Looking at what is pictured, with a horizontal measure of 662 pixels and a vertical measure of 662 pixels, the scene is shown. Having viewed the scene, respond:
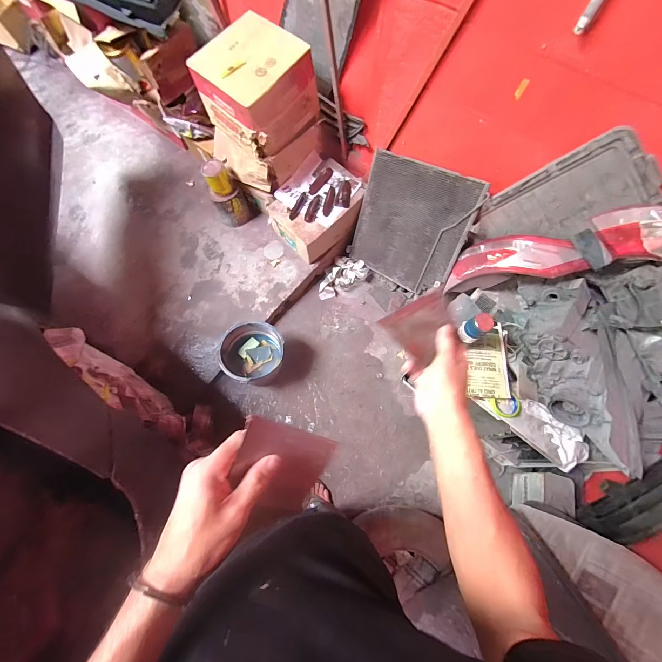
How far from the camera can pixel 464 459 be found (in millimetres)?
388

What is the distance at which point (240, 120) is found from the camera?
112.9 cm

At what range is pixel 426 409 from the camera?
44.2cm

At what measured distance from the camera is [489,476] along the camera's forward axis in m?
0.378

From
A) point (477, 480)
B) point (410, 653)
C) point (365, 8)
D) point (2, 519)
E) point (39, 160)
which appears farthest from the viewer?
point (39, 160)

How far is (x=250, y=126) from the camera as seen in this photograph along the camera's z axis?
3.706 feet

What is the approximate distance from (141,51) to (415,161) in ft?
4.095

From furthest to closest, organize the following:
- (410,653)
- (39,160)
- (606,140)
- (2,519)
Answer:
(39,160), (606,140), (2,519), (410,653)

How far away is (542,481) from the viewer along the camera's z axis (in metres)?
1.068

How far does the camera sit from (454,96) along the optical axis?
39.55 inches

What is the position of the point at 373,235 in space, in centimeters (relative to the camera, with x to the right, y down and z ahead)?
(20.4, -46.2, 148.3)

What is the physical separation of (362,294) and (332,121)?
0.786 meters

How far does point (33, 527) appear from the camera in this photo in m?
0.583

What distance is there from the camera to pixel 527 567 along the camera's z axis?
331 mm

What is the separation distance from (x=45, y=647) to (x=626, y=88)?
172.7cm

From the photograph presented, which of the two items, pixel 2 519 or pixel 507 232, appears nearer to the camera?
pixel 2 519

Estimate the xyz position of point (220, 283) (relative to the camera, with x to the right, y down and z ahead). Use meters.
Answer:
(-0.551, -0.236, 1.536)

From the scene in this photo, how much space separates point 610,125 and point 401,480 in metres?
1.344

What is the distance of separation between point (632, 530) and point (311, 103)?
1.748 metres

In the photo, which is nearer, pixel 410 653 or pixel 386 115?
pixel 410 653

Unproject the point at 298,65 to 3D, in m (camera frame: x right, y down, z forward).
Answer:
(-0.111, -0.920, 1.065)

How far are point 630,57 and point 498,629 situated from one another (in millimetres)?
1160

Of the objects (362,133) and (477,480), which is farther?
(362,133)
